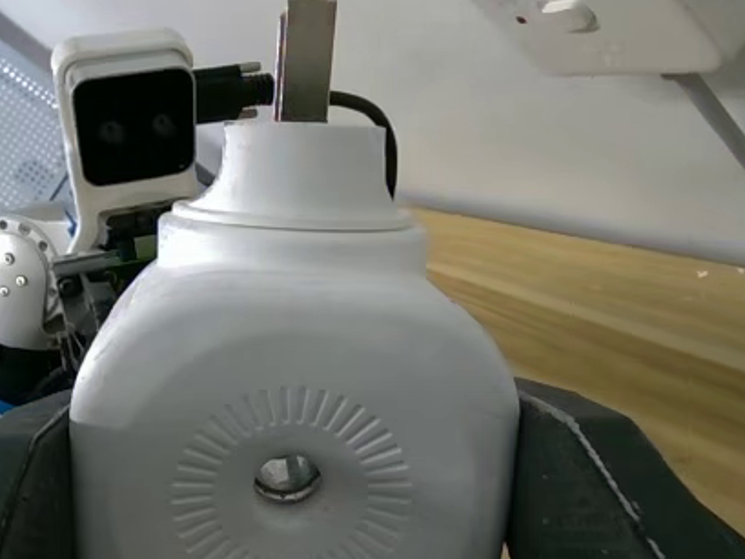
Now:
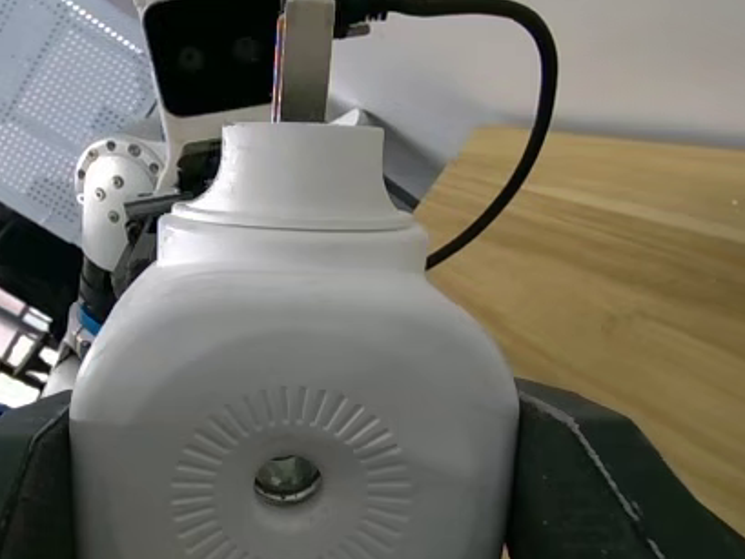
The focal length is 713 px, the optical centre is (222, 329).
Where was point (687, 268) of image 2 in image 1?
[559, 346]
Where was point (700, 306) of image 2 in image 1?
[570, 382]
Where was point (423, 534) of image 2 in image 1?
moved
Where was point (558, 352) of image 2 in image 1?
hidden
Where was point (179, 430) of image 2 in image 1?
moved
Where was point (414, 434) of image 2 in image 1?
moved
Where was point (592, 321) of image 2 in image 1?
hidden
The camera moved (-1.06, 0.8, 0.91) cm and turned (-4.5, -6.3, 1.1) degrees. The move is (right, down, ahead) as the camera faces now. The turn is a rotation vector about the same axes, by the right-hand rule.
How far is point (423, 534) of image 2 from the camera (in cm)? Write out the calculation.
In image 1: it moved, so can't triangulate
Depth by eye ≈ 8.8 cm
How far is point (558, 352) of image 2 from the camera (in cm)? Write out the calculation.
In image 1: hidden, so can't triangulate
Depth by eye ≈ 45.9 cm
